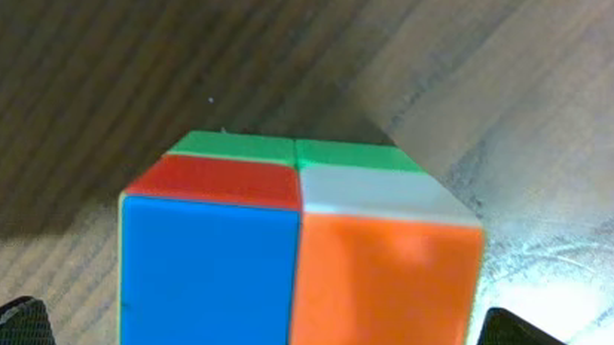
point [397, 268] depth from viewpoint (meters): 0.063
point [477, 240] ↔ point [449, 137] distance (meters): 0.055
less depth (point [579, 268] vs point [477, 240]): point [477, 240]
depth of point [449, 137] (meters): 0.114
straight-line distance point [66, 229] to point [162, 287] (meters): 0.067
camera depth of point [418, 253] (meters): 0.062
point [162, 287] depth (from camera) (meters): 0.063
